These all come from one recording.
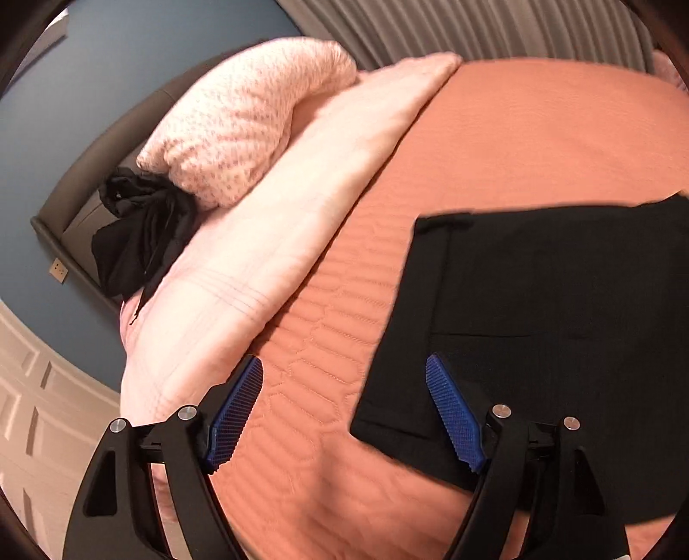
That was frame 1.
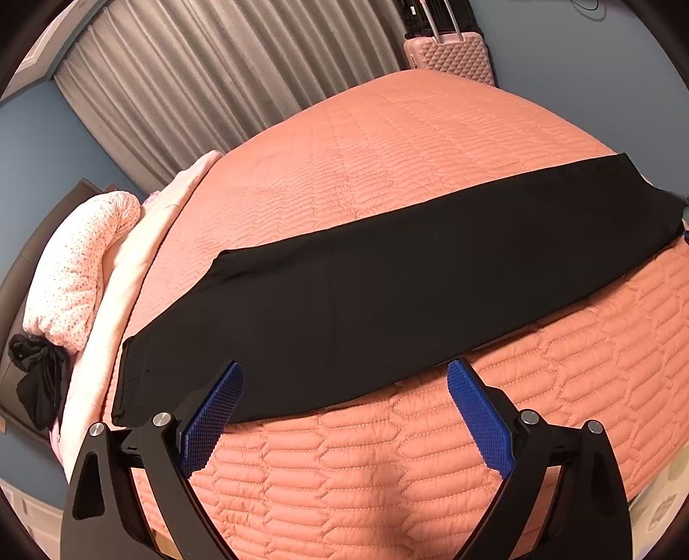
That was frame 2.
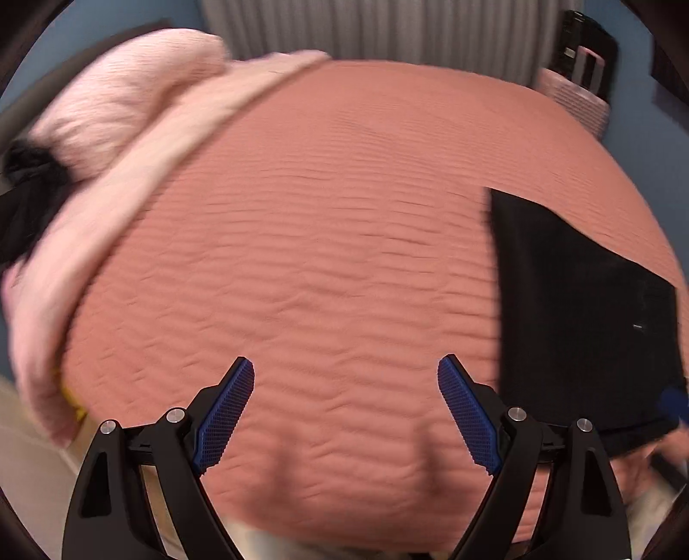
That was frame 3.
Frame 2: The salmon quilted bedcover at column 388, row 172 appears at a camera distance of 38.8 cm.
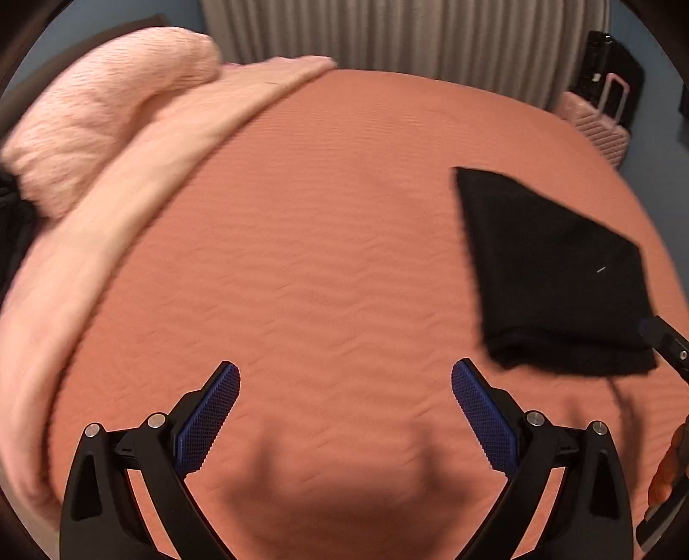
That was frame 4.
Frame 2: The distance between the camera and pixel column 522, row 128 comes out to 33.8 cm.
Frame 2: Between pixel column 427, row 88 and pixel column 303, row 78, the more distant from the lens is pixel column 303, row 78.
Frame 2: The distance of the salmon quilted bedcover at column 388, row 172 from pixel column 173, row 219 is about 77.5 cm.
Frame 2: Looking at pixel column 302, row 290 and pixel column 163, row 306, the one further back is pixel column 163, row 306.
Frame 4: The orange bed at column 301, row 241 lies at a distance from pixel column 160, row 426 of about 24.3 cm.
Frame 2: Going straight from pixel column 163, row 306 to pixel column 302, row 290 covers 36.5 cm.
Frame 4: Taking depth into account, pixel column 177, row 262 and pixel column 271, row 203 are 14.2 cm apart.
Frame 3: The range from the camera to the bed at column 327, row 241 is 27.1 cm.
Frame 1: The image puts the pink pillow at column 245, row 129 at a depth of 44.5 cm.
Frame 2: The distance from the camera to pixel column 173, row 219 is 77.2 cm.
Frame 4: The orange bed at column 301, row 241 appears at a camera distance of 28.3 cm.
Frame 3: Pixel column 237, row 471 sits 15.5 cm from the camera.
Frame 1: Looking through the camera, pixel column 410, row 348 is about 16.6 cm away.
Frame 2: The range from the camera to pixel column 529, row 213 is 23.3 cm.
